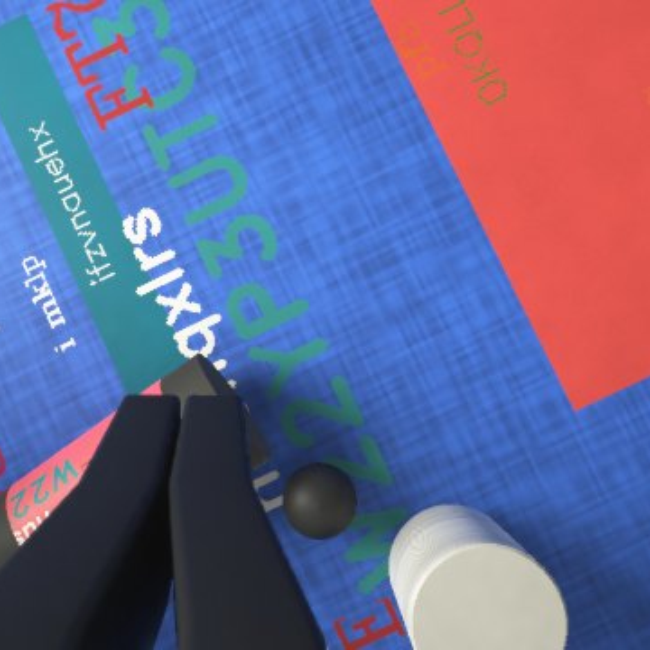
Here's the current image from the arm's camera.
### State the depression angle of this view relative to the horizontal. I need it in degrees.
~88 degrees

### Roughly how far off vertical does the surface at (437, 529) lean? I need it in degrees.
~0 degrees

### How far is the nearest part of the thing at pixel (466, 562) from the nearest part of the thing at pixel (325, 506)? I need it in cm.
~1.9 centimetres

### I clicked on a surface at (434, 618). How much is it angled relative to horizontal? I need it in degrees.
~0 degrees

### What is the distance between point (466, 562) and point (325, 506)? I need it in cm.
~4.8 centimetres

